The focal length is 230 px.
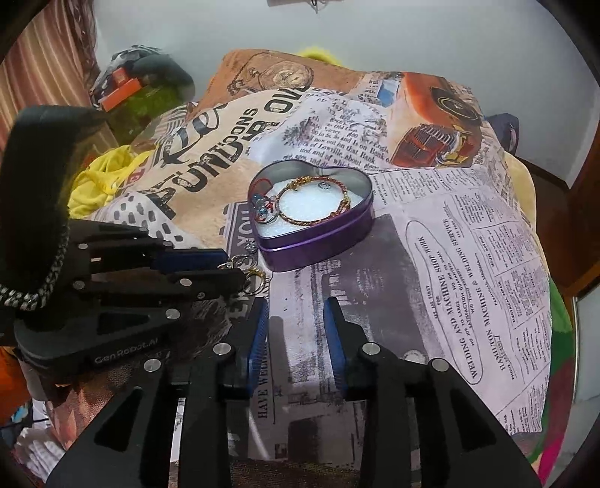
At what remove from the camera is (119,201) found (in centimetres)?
18.5

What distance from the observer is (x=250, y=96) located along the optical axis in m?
0.305

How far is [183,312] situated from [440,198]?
0.716 ft

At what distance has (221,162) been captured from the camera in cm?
23.7

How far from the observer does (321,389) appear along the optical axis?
105mm

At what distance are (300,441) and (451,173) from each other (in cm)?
27.2

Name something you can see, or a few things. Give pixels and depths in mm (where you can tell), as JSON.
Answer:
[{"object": "purple heart-shaped tin", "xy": [330, 244], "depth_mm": 157}, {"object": "rings", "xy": [255, 276]}, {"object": "red-gold cord bracelet", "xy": [338, 188]}]

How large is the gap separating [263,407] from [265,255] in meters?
0.096

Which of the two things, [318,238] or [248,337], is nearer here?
[248,337]

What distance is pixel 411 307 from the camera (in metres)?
0.128

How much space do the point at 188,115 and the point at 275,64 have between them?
557 mm

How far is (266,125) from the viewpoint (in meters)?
0.277

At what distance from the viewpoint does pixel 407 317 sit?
0.406 feet

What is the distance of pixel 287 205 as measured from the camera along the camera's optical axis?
0.182 m

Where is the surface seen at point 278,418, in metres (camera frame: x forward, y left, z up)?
(0.097, 0.008, -0.089)

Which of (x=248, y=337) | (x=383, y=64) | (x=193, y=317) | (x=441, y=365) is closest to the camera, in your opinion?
(x=441, y=365)

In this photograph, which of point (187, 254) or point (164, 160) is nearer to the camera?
point (187, 254)

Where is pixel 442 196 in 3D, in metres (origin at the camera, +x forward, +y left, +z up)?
(0.179, -0.139, 0.048)
